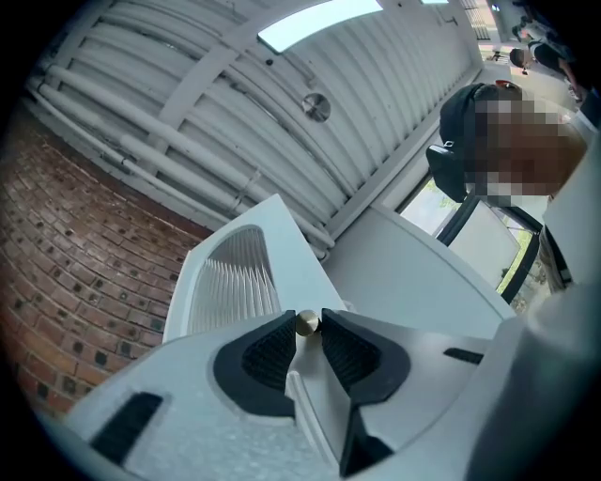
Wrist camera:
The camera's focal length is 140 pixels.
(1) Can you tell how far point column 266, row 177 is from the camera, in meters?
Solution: approx. 1.20 m
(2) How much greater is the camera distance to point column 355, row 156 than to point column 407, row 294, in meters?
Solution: approx. 0.40 m
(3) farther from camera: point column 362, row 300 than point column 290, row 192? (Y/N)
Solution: N
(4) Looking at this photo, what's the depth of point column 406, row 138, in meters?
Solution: approx. 1.34 m
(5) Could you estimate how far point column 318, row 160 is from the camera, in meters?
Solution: approx. 1.28 m
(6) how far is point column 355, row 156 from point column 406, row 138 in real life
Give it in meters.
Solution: approx. 0.84 m
